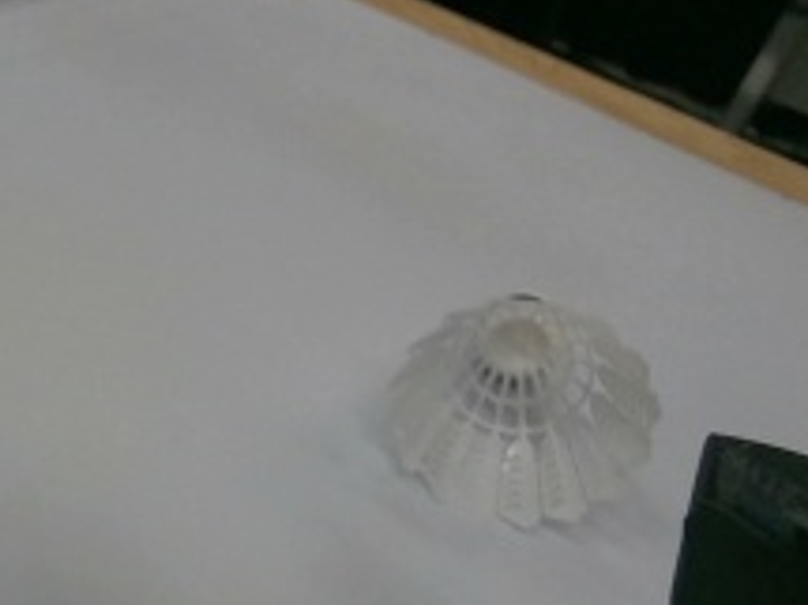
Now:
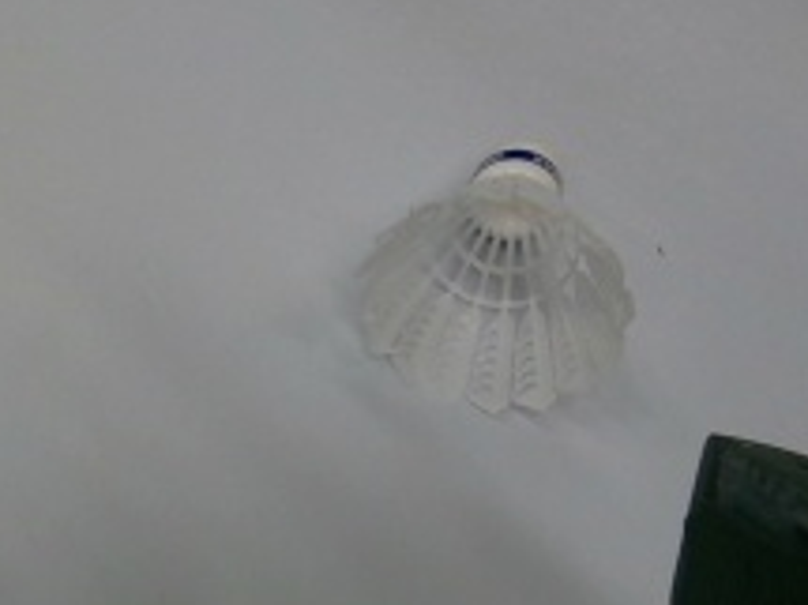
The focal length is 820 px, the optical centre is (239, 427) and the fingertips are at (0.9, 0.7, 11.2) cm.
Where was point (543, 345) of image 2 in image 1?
[567, 463]
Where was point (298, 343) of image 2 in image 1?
[327, 465]
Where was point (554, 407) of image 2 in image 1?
[585, 521]
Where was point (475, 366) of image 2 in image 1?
[501, 486]
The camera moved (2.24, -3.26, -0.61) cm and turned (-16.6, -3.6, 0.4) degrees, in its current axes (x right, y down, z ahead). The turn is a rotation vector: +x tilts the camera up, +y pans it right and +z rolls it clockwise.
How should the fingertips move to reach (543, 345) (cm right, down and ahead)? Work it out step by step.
Match in image 1: (567, 463)
Lens distortion: small
With the camera's turn undone = (567, 463) rotated by (16.6, 3.6, -0.4) degrees = (639, 216)
Parallax in y = 216 - 345 = -129 px
Pixels from centre = 216 - 427 = -211 px
Depth = (focal length * move down - pixels from centre * move ahead) / parallax = (820 * (-3.26) - (-211) * (-0.61)) / (-129) = (-2673.2 - 128.71) / (-129) = -2801.91 / (-129) = 21.7 cm
Right of the camera = (x - centre x) * depth / focal length = (543 - 239) * 21.7 / 820 = 8.0 cm
Down from the camera = (y - centre y) * depth / focal length = (345 - 427) * 21.7 / 820 = -2.2 cm
Offset = (right, down, depth) - fingertips = (8.0, -2.2, 21.7) - (0.9, 0.7, 11.2) = (7.1, -2.9, 10.5) cm
Between the fingers? no
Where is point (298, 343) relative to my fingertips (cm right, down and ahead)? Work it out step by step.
Match in image 1: (327, 465)
Lens distortion: small
With the camera's turn undone = (327, 465) rotated by (16.6, 3.6, -0.4) degrees = (383, 222)
Parallax in y = 222 - 343 = -121 px
Pixels from centre = 222 - 427 = -205 px
Depth = (focal length * move down - pixels from centre * move ahead) / parallax = (820 * (-3.26) - (-205) * (-0.61)) / (-121) = (-2673.2 - 125.05) / (-121) = -2798.25 / (-121) = 23.1 cm
Right of the camera = (x - centre x) * depth / focal length = (298 - 239) * 23.1 / 820 = 1.7 cm
Down from the camera = (y - centre y) * depth / focal length = (343 - 427) * 23.1 / 820 = -2.4 cm
Offset = (right, down, depth) - fingertips = (1.7, -2.4, 23.1) - (0.9, 0.7, 11.2) = (0.8, -3.1, 11.9) cm
Between the fingers? no
